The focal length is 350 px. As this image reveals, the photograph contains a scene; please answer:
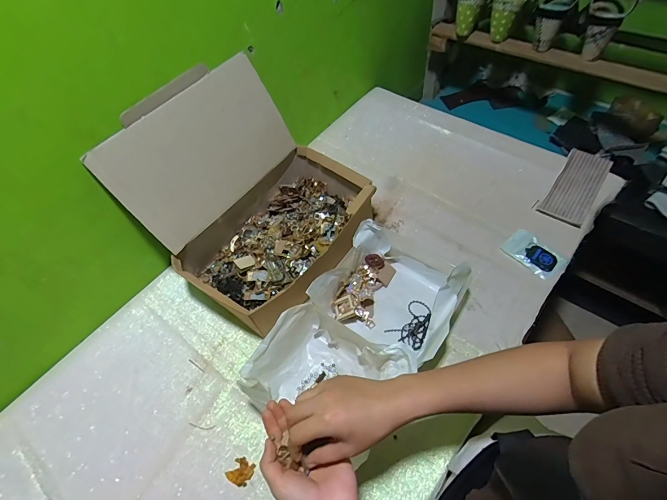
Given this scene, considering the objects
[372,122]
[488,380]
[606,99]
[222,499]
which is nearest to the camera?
[488,380]

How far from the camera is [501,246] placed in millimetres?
673

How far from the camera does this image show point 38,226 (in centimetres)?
49.8

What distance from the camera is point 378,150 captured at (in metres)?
0.818

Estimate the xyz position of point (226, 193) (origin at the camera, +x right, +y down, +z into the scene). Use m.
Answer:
(-0.194, -0.101, 0.641)

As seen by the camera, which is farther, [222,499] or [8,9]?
[222,499]

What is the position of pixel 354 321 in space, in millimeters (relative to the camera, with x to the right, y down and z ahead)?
(35, 122, 608)

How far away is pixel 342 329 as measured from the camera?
1.801 ft

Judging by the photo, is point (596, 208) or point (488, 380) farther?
point (596, 208)

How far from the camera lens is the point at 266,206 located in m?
0.725

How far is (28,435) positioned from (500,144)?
39.50 inches

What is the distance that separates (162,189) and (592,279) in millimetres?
1199

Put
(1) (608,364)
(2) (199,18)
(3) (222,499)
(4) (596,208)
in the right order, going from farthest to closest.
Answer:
(4) (596,208), (2) (199,18), (3) (222,499), (1) (608,364)

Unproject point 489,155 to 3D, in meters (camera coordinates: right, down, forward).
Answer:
(0.334, -0.202, 0.760)

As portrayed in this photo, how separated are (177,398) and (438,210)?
58.4 cm

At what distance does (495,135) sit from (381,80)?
0.448 meters

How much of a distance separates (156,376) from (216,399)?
0.116 meters

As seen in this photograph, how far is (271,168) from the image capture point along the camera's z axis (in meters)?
0.676

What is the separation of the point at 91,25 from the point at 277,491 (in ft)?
1.868

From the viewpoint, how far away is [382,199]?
0.740 meters

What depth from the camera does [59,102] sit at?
0.443m

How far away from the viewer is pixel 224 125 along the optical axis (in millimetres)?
611

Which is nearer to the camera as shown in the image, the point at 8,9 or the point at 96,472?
the point at 8,9
